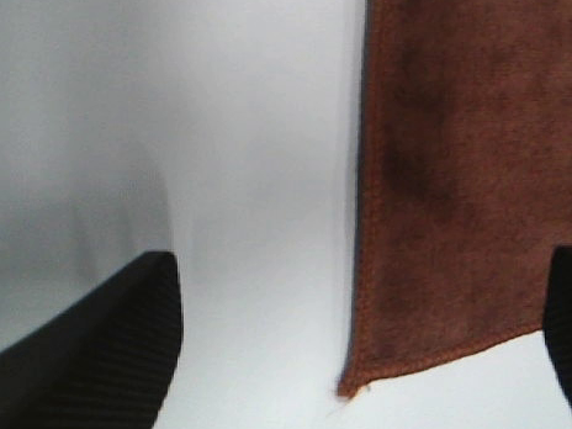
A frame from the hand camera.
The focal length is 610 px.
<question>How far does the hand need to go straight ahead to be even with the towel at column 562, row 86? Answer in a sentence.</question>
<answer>In the gripper's forward direction, the gap from the tips to the towel at column 562, row 86 measures 7.7 centimetres.</answer>
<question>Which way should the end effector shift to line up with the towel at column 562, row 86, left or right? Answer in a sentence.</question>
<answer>Horizontally, the towel at column 562, row 86 is offset from the gripper to the right.</answer>
